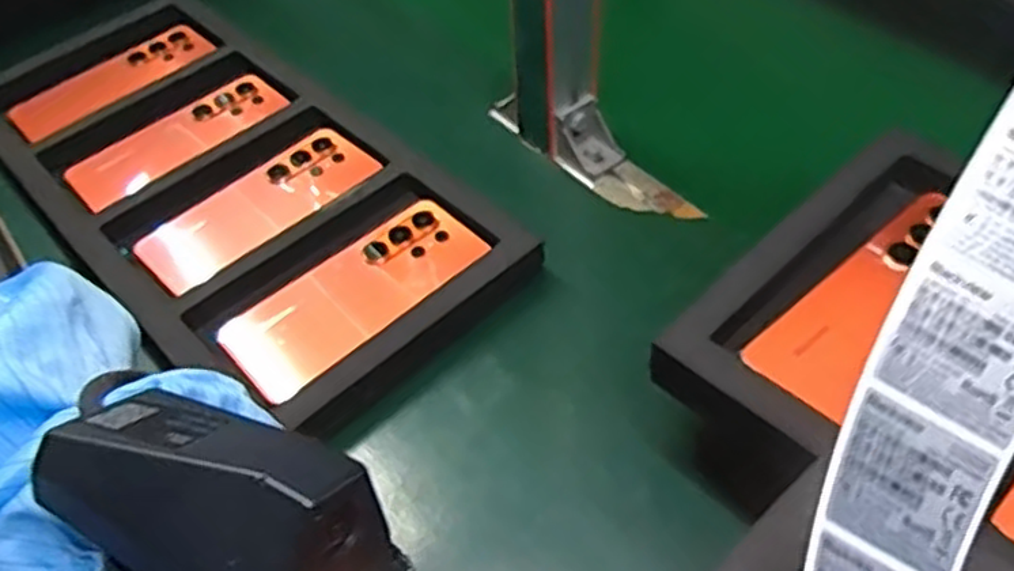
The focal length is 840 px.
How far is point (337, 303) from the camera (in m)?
0.53
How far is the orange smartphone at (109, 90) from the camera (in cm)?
70.4
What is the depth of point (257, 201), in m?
0.59
